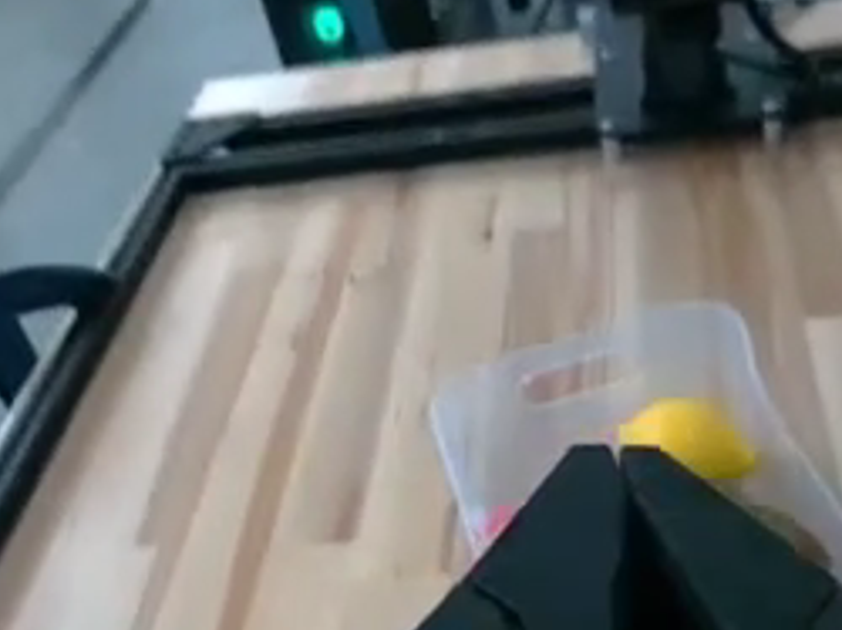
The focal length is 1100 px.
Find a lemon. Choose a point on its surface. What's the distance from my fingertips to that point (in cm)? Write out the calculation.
Where the fingertips would meet: at (635, 504), depth: about 11.0 cm
Lemon: at (678, 416), depth: about 47.6 cm
Forward = object depth - fingertip depth = 47.6 - 11.0 = 36.6 cm
Right of the fingertips: about 5.3 cm
Down from the fingertips: about 2.5 cm
Distance = sqrt(forward^2 + right^2 + down^2) = sqrt(36.6^2 + 5.3^2 + 2.5^2) = 37.1 cm
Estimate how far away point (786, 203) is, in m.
0.65
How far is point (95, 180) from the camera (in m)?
2.60
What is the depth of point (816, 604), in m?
0.07
